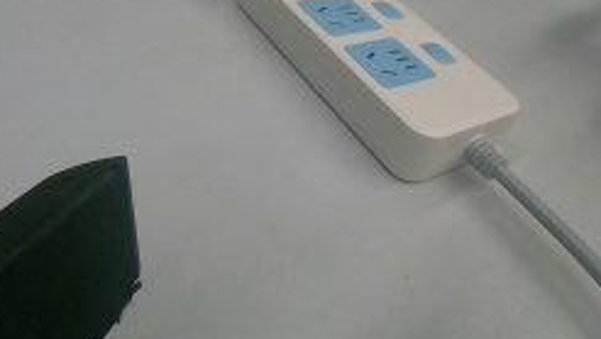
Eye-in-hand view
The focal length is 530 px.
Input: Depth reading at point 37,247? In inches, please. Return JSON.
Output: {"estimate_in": 2.7}
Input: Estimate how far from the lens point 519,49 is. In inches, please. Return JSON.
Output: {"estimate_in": 13.5}
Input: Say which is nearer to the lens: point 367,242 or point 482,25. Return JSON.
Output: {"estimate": "point 367,242"}
